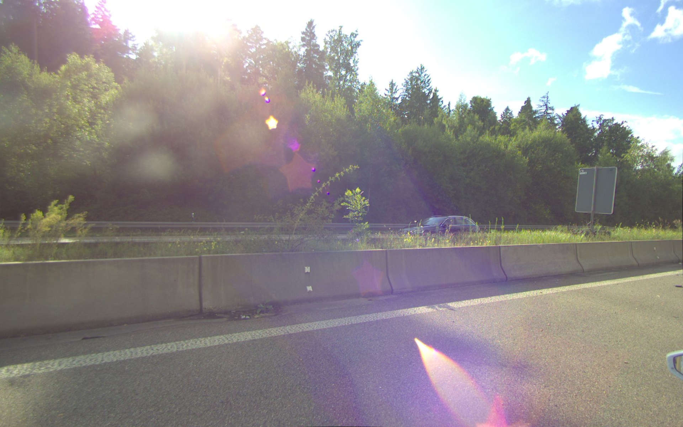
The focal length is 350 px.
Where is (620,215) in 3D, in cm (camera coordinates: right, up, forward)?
(4660, 16, 5899)

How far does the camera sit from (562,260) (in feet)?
33.0

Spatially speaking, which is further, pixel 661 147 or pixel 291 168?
pixel 661 147

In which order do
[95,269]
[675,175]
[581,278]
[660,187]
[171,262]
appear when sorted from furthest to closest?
[675,175], [660,187], [581,278], [171,262], [95,269]

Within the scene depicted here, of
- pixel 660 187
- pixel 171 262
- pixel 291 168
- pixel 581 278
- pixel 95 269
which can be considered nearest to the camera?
pixel 95 269

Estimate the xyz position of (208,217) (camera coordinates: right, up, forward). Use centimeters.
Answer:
(-995, -11, 2562)

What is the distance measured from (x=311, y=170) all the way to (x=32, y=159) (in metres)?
18.6

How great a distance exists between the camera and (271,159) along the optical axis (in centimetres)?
2669

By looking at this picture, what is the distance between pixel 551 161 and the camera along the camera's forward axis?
46.1 metres

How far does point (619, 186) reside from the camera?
55.6m

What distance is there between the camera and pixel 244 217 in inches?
1064

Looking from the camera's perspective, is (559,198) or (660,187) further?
(660,187)

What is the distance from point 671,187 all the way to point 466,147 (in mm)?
50867

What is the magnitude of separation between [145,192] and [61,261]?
2068 centimetres

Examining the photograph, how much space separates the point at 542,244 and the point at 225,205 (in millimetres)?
22859

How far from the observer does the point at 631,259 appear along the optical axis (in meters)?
12.0

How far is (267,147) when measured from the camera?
26.2 meters

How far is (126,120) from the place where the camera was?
2262 cm

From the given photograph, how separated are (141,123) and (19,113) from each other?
622 cm

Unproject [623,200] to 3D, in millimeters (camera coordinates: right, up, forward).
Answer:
(46420, 2432, 58283)

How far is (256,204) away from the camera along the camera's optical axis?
2926 cm

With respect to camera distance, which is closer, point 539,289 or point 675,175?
point 539,289

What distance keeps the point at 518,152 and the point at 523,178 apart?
3.27 m
